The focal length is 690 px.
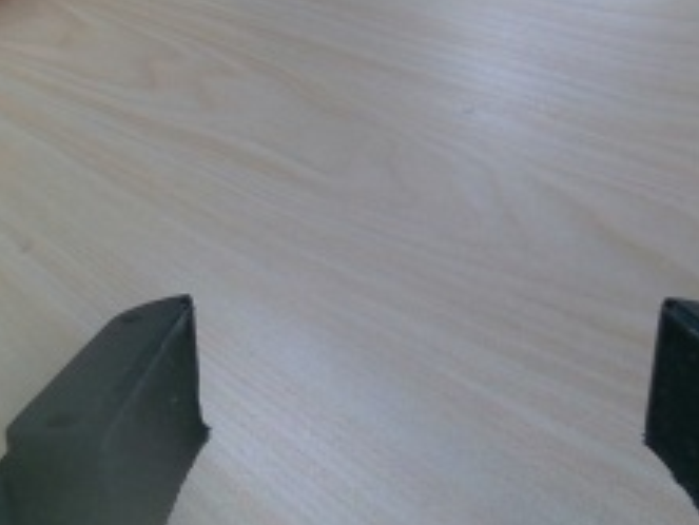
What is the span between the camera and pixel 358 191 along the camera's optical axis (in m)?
0.226

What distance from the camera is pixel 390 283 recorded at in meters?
0.197

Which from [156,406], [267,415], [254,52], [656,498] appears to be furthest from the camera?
[254,52]

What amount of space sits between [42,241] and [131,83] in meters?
0.094

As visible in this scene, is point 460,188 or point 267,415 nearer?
point 267,415

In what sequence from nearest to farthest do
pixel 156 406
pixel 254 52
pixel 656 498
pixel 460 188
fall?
pixel 156 406, pixel 656 498, pixel 460 188, pixel 254 52

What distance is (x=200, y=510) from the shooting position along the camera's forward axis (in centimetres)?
16.2

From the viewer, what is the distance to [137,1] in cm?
36.2

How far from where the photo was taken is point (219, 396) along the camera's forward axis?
18.4 cm

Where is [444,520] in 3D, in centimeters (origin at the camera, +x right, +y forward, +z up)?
(2.1, 14.8, -5.7)

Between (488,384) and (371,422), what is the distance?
0.030 meters

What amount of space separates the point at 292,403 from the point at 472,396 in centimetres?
4.6

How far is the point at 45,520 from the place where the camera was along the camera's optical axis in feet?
0.221

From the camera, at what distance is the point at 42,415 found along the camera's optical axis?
0.069m

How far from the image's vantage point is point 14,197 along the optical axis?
0.877 ft

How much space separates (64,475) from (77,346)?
0.151 meters

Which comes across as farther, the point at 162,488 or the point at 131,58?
the point at 131,58

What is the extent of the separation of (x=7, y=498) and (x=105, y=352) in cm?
2.2

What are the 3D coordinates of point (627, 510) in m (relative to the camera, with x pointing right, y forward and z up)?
(0.059, 0.141, -0.052)

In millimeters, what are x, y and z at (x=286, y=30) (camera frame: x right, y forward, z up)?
(-27, 307, 102)

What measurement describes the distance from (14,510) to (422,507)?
0.103 meters

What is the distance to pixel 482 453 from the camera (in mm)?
157

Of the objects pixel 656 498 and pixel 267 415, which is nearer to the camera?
pixel 656 498
